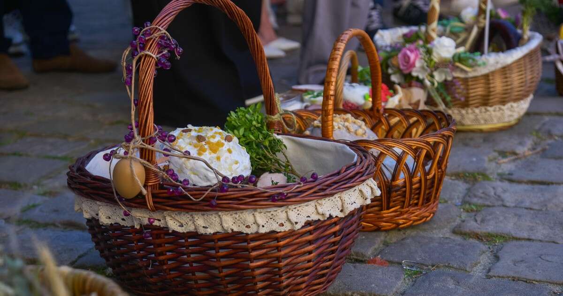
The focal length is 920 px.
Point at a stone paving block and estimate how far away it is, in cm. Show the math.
Pixel: (436, 251)
Edges: (379, 253), (484, 251)
Apparent span = sqrt((484 - 379)^2 + (253 - 251)^2) = 105 px
Real span ≈ 17.3 cm
Depth = focal length * real span / apparent span = 920 * 17.3 / 105 = 151.6 cm
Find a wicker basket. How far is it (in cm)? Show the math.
Pixel: (394, 138)
Edges: (338, 37), (429, 218)
Apparent span = sqrt((429 - 338)^2 + (218 - 37)^2) = 203 px
Real span ≈ 34.5 cm
Depth = focal length * real span / apparent span = 920 * 34.5 / 203 = 156.4 cm
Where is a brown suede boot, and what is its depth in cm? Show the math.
Pixel: (74, 63)
Edges: (33, 63), (116, 64)
Apparent span = sqrt((116 - 33)^2 + (64 - 63)^2) = 83 px
Real span ≈ 27.1 cm
Depth = focal length * real span / apparent span = 920 * 27.1 / 83 = 300.4 cm
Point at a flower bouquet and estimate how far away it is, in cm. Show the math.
Pixel: (427, 65)
Edges: (379, 53), (481, 64)
Apparent span = sqrt((481 - 379)^2 + (64 - 53)^2) = 103 px
Real span ≈ 23.0 cm
Depth = focal length * real span / apparent span = 920 * 23.0 / 103 = 205.4 cm
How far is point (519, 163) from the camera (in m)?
1.926
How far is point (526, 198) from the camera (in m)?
1.733
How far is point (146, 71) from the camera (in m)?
1.260
